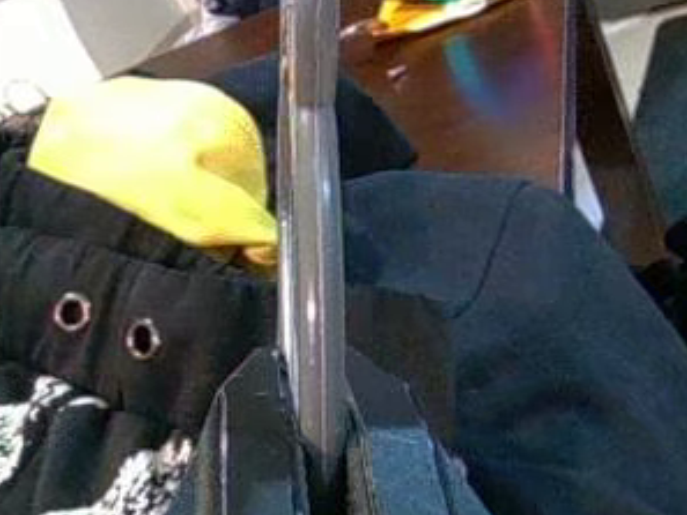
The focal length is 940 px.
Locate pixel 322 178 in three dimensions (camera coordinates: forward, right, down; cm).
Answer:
(10.8, -0.3, -0.9)

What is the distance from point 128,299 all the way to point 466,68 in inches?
13.57

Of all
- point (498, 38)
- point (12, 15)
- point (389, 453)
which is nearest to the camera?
point (389, 453)

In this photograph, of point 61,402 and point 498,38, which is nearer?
point 61,402

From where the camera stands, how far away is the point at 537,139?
47.9 centimetres

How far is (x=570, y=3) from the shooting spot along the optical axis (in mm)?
597

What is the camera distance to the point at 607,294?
36.5cm

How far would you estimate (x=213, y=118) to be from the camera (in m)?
0.35

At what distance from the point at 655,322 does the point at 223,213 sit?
0.17 m

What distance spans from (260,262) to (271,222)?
0.01 meters

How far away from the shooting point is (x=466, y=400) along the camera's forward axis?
299 millimetres

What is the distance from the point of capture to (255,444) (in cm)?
8.6

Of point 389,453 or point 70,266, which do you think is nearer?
point 389,453

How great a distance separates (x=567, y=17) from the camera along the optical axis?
0.58m

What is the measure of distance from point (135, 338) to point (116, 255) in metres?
0.04

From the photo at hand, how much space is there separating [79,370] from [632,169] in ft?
2.14

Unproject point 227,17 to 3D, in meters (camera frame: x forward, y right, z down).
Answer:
(1.197, -0.150, -0.303)

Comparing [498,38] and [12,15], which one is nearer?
[498,38]

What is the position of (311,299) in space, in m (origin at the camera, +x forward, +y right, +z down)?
(0.101, -0.004, 0.004)

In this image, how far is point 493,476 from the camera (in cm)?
28.3

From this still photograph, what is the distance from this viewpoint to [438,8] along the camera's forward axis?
662 mm

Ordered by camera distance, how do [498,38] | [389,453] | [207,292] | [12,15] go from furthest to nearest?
[12,15] > [498,38] > [207,292] > [389,453]
